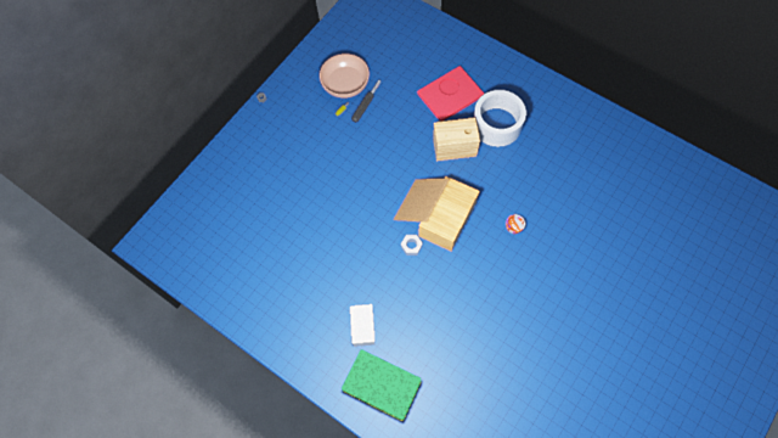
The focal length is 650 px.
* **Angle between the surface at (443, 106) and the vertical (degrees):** 90
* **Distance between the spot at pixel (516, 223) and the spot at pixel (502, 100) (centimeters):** 24.4
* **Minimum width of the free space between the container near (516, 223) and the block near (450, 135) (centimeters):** 13.9
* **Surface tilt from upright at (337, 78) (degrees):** 89
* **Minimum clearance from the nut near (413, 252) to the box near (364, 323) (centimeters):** 11.4
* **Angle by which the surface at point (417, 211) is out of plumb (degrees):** 47
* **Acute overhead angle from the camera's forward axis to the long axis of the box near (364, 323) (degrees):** 0
